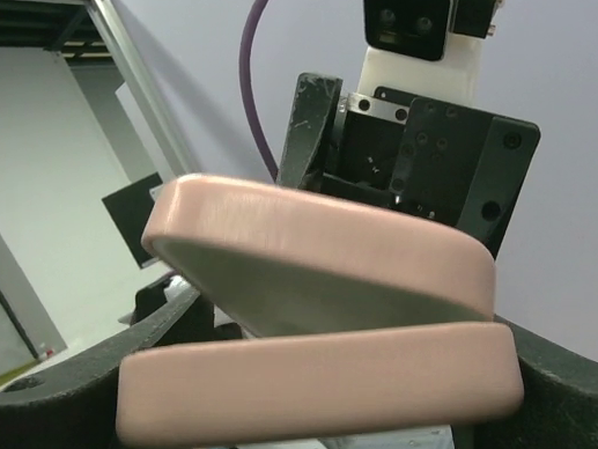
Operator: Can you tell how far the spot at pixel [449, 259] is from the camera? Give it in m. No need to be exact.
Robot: 0.07m.
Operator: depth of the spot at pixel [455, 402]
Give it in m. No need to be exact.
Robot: 0.06m from the camera.
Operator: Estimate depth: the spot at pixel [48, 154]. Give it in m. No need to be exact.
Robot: I'd estimate 2.35m.
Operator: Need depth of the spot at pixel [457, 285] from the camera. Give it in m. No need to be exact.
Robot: 0.07m, roughly.
